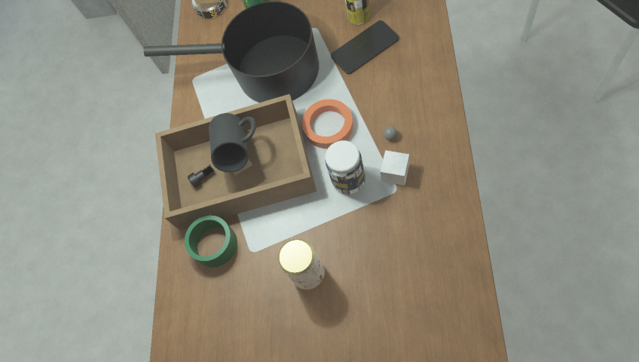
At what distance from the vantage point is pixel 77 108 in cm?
244.5

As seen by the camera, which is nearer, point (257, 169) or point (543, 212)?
point (257, 169)

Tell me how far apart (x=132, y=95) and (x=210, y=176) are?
1443 mm

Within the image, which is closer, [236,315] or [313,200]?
[236,315]

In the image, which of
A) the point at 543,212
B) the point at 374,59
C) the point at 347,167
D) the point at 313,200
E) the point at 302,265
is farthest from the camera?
the point at 543,212

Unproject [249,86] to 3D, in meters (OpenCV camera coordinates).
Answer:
(-0.153, -0.205, 1.172)

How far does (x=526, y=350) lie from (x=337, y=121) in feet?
3.565

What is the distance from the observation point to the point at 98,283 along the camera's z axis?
6.833 feet

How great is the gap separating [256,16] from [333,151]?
1.361ft

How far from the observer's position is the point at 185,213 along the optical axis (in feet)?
3.511

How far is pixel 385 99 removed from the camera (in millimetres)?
1182

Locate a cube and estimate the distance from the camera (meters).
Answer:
(395, 167), 1.061 meters

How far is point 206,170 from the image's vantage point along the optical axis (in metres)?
1.152

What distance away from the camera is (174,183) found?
115.0cm

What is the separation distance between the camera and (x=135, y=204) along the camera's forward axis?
2.196 m

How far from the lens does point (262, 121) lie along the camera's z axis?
1.187 meters

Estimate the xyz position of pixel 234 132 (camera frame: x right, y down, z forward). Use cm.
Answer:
(-16.9, -9.7, 107.5)

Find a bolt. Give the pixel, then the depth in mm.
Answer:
(200,176), 1148 mm

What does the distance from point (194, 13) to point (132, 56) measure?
128.2cm
